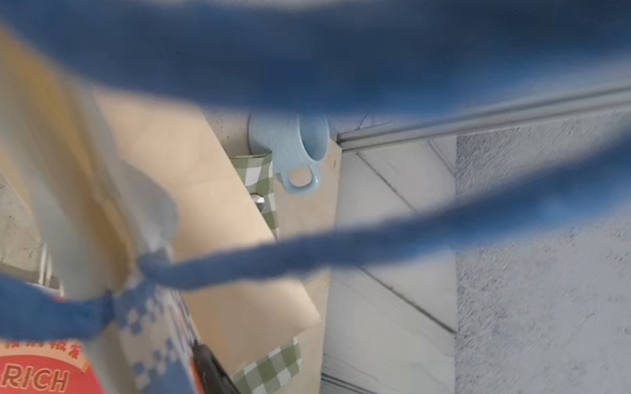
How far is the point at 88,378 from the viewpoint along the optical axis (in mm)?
402

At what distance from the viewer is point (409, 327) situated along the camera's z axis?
0.799 metres

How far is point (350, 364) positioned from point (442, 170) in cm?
34.7

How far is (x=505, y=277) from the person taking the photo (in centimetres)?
76.3

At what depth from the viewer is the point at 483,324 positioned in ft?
2.481

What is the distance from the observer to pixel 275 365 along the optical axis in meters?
0.675

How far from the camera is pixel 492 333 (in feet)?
2.449

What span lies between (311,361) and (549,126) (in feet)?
1.675

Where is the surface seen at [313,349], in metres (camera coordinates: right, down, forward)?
(-0.011, 0.239, 0.797)

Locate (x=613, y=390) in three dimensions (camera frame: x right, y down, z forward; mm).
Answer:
(364, 226, 662)

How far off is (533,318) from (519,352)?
4.9 cm

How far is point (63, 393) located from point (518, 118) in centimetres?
73.2

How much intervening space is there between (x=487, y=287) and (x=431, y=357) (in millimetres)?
133

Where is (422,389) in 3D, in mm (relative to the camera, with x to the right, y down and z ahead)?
(155, 278, 764)

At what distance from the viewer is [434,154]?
0.861 meters

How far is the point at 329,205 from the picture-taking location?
2.877 feet

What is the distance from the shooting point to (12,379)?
33.8cm
